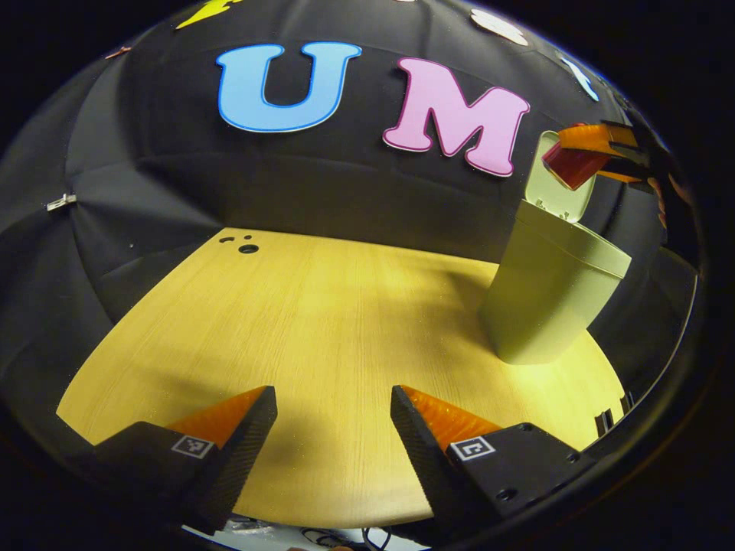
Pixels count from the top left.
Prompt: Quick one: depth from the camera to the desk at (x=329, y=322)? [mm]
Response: Somewhere near 422 millimeters.

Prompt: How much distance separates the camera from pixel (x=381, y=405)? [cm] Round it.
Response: The depth is 29 centimeters.

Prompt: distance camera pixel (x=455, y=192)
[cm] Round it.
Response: Close to 59 centimeters.

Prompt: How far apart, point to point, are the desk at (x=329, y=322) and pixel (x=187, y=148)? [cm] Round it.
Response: Around 63 centimeters.

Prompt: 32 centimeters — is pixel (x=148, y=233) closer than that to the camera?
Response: No

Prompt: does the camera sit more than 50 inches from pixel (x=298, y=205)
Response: No

